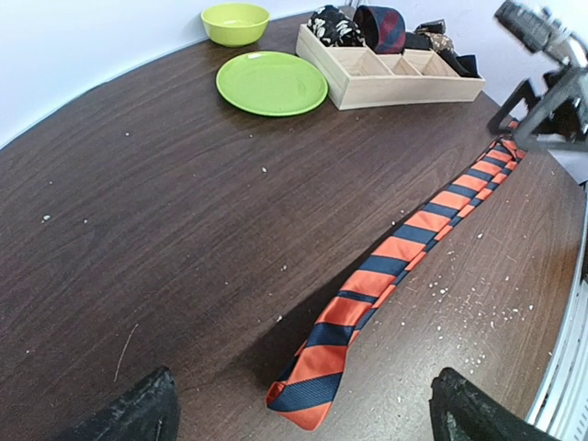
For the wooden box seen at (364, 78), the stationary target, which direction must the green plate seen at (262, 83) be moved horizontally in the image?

Right.

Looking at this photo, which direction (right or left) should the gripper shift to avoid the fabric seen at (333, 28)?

Left.

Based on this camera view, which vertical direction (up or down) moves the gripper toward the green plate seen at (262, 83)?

Up.

